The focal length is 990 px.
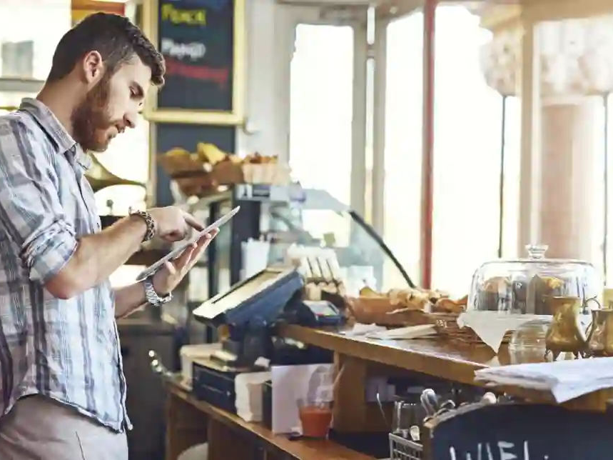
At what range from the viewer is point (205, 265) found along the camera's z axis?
4.37 m

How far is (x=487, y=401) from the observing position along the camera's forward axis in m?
1.84

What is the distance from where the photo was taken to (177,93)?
17.0 ft

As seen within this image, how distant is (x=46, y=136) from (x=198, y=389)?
1527 mm

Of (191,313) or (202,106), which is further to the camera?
(202,106)

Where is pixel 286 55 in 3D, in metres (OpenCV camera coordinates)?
(-0.11, -0.97, 5.48)

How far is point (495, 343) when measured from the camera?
205 cm

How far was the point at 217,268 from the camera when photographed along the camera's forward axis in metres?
4.20

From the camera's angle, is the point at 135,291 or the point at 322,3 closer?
the point at 135,291

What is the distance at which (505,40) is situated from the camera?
5.03m

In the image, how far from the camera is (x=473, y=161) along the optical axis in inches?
207

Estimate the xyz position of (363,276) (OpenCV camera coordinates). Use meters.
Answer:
(0.24, 0.20, 4.19)

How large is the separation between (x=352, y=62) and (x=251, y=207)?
1946 mm

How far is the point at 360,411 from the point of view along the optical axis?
2619 millimetres

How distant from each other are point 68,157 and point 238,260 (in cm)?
201

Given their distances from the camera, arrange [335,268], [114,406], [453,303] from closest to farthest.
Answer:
[114,406]
[453,303]
[335,268]

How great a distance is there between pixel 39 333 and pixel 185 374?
5.53 feet

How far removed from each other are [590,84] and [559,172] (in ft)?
1.48

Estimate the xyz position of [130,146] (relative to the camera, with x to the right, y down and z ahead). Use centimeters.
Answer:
(-91, -43, 514)

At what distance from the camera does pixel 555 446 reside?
174cm

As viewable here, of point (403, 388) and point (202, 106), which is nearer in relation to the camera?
point (403, 388)

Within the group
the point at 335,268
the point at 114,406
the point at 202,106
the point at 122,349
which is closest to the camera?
the point at 114,406

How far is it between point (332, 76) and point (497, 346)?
3767mm
